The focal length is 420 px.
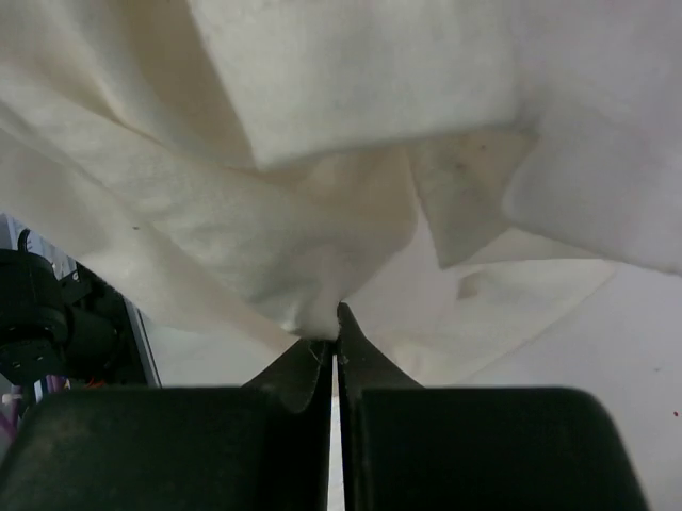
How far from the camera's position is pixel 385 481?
3.5 cm

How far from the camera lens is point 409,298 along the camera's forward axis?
0.339 metres

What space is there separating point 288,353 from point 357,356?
17mm

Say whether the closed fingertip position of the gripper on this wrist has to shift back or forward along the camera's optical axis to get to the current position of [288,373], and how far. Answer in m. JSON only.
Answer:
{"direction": "back", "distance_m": 0.061}

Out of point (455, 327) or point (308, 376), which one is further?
point (455, 327)

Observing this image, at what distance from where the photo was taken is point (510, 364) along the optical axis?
31.4 cm

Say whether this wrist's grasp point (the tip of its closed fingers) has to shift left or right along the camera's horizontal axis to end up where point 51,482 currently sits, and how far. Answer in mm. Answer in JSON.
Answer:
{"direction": "left", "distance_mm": 19}

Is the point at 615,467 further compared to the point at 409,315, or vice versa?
the point at 409,315

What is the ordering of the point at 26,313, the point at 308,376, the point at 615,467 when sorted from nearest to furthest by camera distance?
1. the point at 615,467
2. the point at 308,376
3. the point at 26,313

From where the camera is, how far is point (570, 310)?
318mm

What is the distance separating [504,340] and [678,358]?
115 millimetres

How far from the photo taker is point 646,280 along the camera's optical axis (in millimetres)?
312

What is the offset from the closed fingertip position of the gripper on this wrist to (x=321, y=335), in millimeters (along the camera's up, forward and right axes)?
(-1, -34, -3)

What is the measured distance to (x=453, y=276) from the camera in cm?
34.2

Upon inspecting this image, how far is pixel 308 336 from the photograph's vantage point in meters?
0.114

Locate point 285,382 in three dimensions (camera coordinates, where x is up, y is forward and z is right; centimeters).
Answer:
(-2.5, 8.2, -1.1)

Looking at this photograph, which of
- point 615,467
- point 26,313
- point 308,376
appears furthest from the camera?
point 26,313

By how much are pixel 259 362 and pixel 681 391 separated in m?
0.316

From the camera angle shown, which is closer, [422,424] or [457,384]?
[422,424]

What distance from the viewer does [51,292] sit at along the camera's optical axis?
1.052 feet

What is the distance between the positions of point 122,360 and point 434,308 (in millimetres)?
294

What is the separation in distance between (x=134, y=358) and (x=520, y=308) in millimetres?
347

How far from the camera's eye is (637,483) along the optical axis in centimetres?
3.0

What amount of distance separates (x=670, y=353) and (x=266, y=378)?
32.6 centimetres

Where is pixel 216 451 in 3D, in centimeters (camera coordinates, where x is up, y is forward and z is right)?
(-1.5, 3.1, -0.9)

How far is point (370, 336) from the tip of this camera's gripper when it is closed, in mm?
199

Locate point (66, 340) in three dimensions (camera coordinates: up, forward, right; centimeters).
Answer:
(-7.0, 34.3, -22.6)
